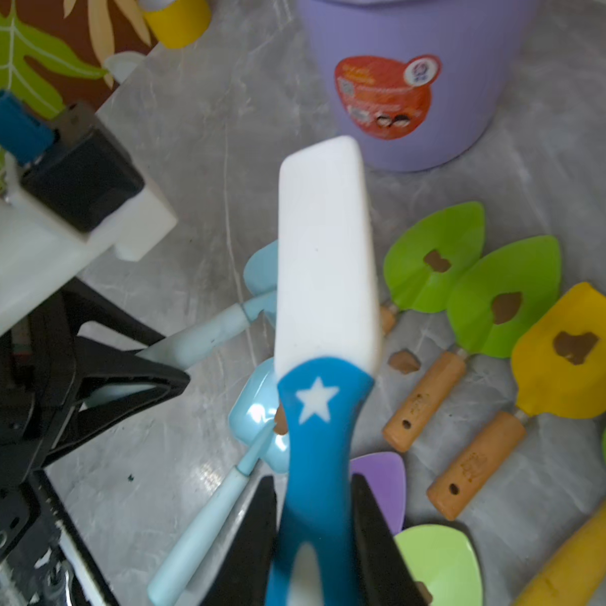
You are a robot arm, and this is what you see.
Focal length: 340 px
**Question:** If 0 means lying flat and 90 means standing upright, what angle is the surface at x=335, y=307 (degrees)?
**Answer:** 12

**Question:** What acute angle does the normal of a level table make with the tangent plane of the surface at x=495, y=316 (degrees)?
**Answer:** 89

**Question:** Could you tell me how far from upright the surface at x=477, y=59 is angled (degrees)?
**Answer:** 7

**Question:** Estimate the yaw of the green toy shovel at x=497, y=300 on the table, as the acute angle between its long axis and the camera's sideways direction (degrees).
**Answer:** 44

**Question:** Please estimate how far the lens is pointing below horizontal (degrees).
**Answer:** 66

